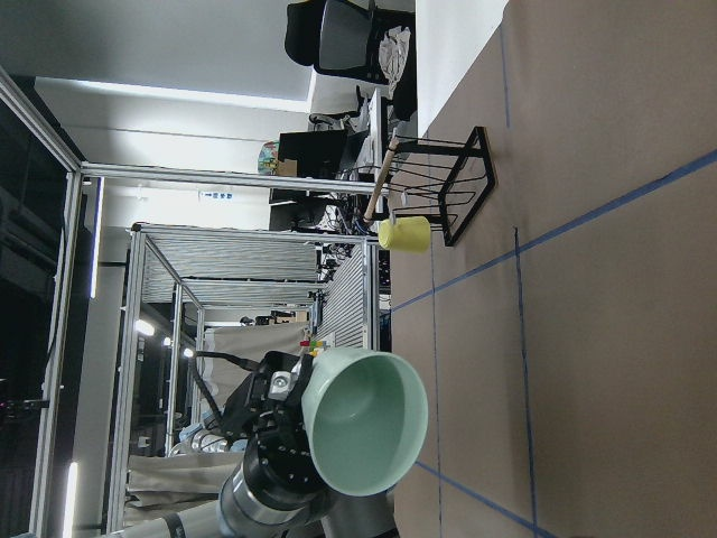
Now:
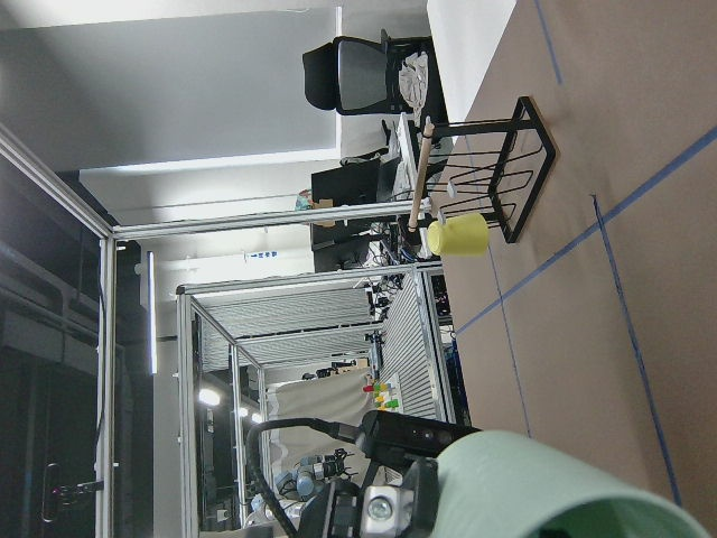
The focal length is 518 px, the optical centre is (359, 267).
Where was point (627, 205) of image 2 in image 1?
[537, 244]
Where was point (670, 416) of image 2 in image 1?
[537, 411]
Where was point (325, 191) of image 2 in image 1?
[291, 151]
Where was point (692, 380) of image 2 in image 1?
[556, 388]
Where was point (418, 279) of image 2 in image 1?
[366, 252]
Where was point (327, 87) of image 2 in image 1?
[308, 43]
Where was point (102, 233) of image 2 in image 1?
[70, 166]
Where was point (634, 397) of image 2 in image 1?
[516, 392]
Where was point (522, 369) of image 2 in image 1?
[440, 353]
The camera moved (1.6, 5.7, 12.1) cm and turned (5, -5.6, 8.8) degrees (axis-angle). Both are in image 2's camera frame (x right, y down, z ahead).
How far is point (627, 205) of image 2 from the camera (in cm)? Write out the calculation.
Same point in image 1: (537, 244)
Lens distortion: small
Corrected for the turn = (537, 244) rotated by (-5, 5.6, -8.8) degrees = (593, 257)
Disparity in y = 257 - 205 = 52 px
Pixels from centre = 257 - 267 = -10 px
Depth = (focal length × move down - pixels from centre × move ahead) / disparity = (518 × 5.7 - (-10) × 12.1) / 52 = (2952.6 - (-121)) / 52 = 3073.6 / 52 = 59.1 cm
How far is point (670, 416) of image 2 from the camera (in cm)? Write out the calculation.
Same point in image 1: (537, 411)
Lens distortion: small
Corrected for the turn = (537, 411) rotated by (-5, 5.6, -8.8) degrees = (627, 433)
Disparity in x = 627 - 670 = -43 px
Pixels from centre = 627 - 359 = 268 px
Depth = (focal length × move right - pixels from centre × move ahead) / disparity = (518 × 1.6 - 268 × 12.1) / (-43) = (828.8 - 3242.8) / (-43) = -2414 / (-43) = 56.1 cm
